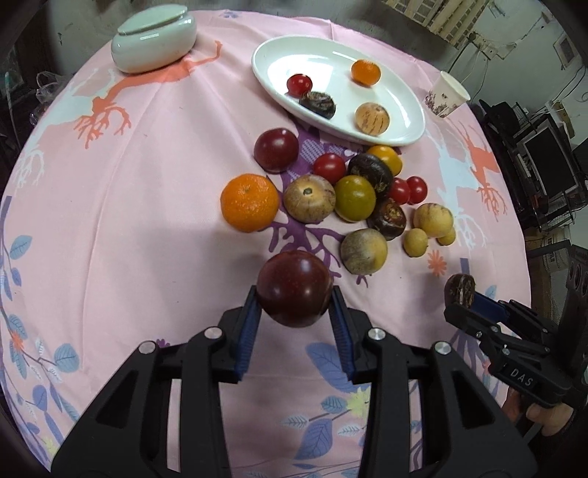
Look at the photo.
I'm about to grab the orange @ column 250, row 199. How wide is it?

about 4.4 centimetres

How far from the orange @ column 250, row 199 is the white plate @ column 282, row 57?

about 25.7 centimetres

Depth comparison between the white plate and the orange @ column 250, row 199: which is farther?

the white plate

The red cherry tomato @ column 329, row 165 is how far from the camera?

about 19.6 centimetres

